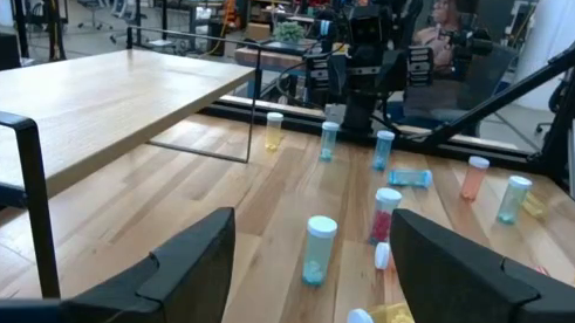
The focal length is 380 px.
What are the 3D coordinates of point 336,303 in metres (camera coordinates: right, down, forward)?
(0.044, 0.126, 0.337)

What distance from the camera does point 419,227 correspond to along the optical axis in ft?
0.301

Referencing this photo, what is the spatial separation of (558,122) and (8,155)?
78.2 cm

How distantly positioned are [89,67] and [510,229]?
55.7 centimetres

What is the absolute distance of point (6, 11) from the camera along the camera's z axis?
3717 mm

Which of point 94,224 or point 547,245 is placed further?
point 547,245

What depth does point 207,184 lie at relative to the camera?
0.512 metres

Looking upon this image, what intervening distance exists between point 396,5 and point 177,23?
439.7cm

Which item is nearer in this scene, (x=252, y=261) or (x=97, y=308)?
(x=97, y=308)

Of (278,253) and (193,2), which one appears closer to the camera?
(278,253)

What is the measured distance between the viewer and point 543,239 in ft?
1.579

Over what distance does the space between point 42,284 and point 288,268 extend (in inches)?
8.81

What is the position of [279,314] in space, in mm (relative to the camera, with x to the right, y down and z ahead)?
(-7, 128, 317)

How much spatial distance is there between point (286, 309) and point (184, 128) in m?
0.466

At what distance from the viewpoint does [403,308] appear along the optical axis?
32.9 centimetres

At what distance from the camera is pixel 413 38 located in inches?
22.42

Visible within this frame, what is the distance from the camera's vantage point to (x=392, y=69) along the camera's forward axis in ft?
1.793

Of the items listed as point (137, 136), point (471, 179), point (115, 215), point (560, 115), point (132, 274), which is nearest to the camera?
point (132, 274)

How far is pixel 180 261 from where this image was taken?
0.234 feet

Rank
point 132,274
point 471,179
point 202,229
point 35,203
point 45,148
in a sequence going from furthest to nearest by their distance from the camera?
1. point 471,179
2. point 45,148
3. point 35,203
4. point 202,229
5. point 132,274

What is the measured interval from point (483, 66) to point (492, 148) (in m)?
0.283

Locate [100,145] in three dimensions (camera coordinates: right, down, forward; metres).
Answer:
(-0.116, -0.010, 0.233)

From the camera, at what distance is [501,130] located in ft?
12.324
